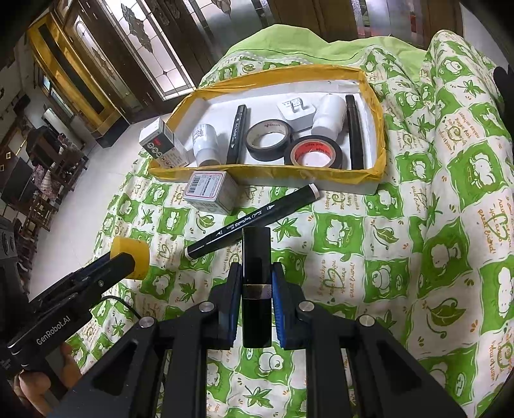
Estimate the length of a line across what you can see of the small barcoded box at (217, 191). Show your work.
Real span ≈ 5.8 cm
Edge pixels: (185, 187), (238, 195)
Span in pixels = √((238 − 185)² + (195 − 187)²) = 54 px
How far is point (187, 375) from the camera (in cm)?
4.0
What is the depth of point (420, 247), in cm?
12.5
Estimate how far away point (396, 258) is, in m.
0.14
